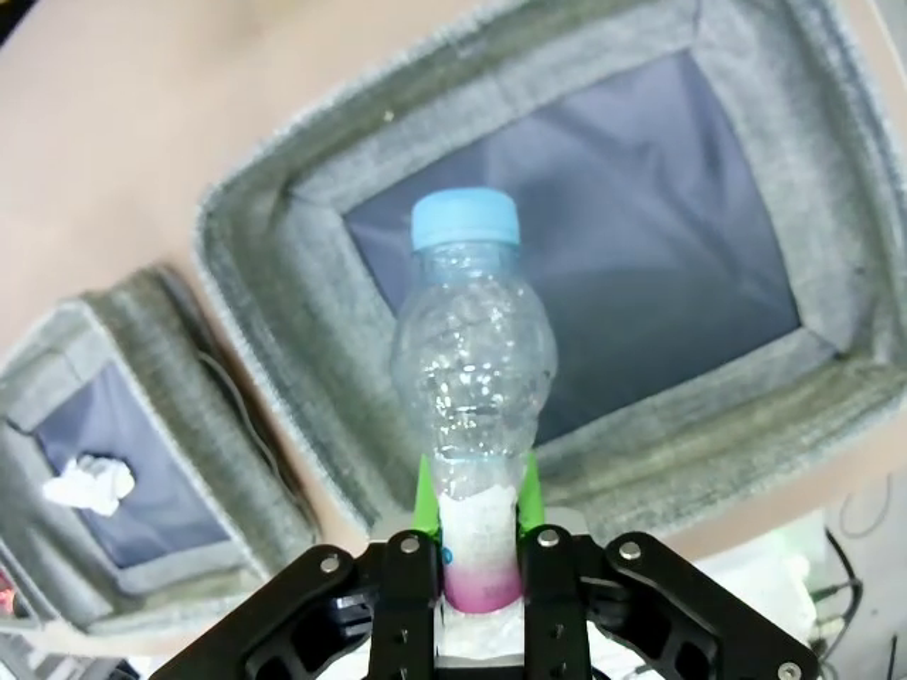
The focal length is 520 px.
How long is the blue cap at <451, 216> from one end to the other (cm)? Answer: Around 2.7 centimetres, longest side.
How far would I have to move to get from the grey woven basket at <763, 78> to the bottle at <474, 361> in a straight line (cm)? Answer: Close to 22.5 centimetres.
